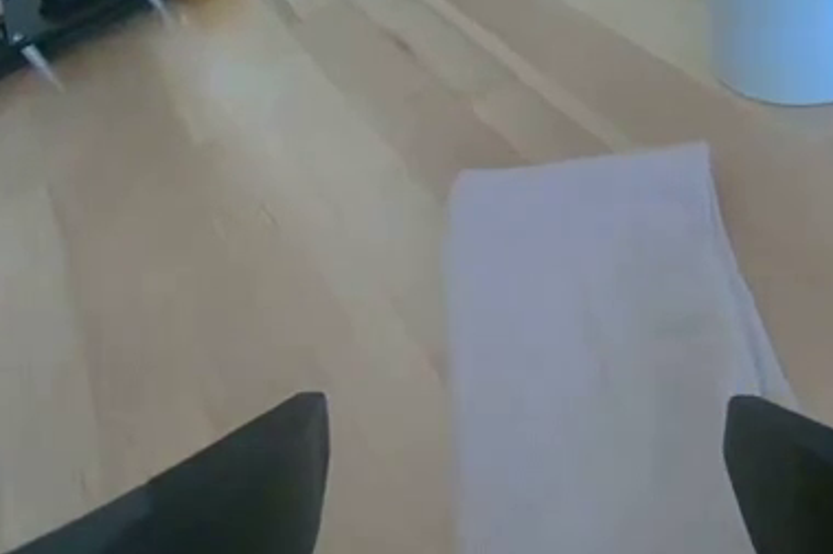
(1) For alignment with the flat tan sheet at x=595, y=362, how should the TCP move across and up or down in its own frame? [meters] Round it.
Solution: Go 0.03 meters right and 0.05 meters down.
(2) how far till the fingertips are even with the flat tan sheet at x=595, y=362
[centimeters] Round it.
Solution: Something like 14 centimeters.
